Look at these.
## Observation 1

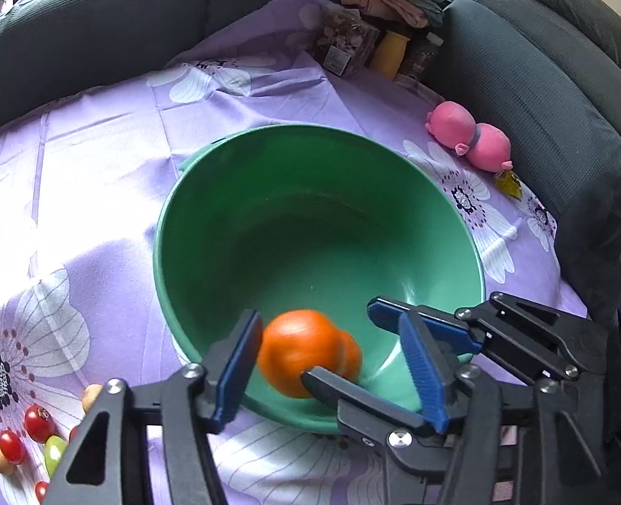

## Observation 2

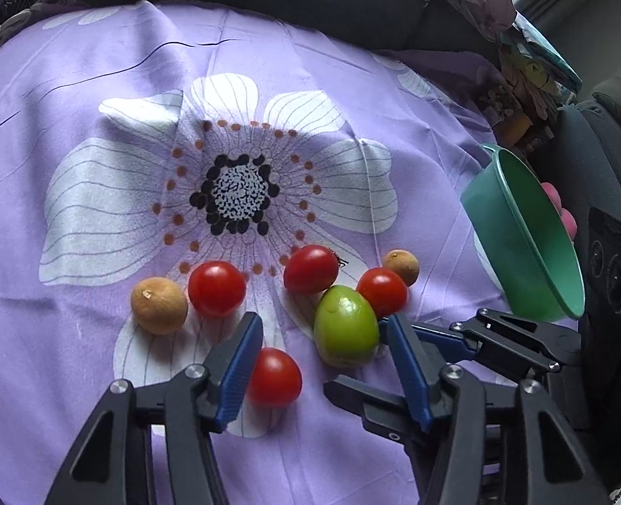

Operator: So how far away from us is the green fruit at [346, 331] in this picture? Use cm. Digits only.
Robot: 12.5
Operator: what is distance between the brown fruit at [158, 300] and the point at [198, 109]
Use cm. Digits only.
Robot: 11.2
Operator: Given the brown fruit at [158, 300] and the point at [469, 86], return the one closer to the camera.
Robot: brown fruit at [158, 300]
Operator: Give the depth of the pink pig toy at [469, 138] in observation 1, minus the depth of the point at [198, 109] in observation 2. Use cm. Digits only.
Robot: 27.1
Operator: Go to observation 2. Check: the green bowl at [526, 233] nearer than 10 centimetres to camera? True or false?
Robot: False
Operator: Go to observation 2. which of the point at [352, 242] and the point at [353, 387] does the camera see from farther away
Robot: point at [352, 242]
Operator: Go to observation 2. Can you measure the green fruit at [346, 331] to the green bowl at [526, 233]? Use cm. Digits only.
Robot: 15.7
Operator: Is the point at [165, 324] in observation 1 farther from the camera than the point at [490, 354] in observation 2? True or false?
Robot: True
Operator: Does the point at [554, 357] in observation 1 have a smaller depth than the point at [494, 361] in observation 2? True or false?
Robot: True
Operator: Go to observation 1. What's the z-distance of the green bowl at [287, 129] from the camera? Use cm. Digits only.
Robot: 19.8
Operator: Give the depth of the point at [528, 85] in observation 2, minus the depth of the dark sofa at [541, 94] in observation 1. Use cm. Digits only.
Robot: 6.8
